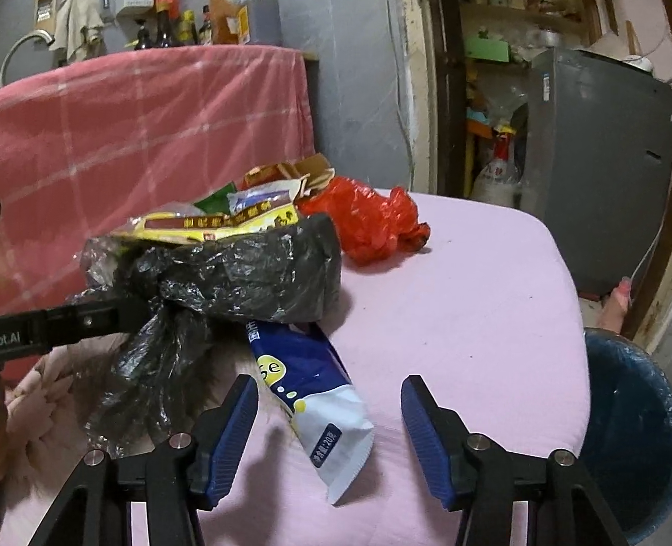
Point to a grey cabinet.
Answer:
(596, 166)

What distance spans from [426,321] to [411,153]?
556 mm

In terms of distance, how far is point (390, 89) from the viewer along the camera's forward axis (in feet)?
1.89

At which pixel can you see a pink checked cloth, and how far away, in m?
(128, 116), 0.282 m

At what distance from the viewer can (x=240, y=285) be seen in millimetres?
146

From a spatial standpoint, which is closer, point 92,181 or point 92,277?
point 92,277

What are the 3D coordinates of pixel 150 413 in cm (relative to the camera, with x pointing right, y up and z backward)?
(-8.4, -6.2, -11.1)

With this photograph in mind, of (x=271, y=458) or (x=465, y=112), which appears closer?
(x=271, y=458)

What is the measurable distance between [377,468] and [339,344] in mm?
72

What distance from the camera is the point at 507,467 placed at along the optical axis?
59mm

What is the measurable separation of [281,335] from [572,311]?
19.3 cm

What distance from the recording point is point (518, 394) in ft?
0.41

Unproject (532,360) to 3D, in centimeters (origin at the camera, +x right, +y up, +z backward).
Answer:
(10.9, -4.5, -14.1)

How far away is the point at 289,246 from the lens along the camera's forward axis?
16.1 centimetres

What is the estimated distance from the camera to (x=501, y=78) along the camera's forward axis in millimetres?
1266

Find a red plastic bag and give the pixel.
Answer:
(369, 222)

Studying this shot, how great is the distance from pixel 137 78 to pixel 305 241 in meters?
0.34

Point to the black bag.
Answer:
(238, 277)

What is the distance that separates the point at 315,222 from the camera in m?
0.17

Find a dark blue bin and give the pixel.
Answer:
(641, 433)

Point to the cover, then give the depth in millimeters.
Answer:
(470,318), 177 millimeters

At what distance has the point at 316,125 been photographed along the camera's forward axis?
0.69m

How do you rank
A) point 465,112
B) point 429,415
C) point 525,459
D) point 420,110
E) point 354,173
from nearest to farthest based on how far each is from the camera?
point 525,459, point 429,415, point 420,110, point 354,173, point 465,112
